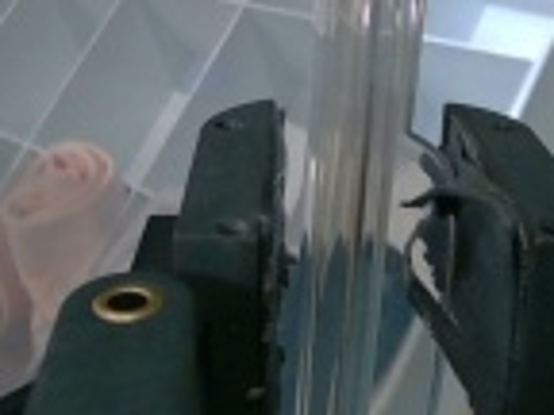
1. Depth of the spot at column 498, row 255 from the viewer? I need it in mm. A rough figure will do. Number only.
82
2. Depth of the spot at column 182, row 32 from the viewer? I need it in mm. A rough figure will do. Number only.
184
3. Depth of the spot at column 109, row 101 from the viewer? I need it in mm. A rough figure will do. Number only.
199
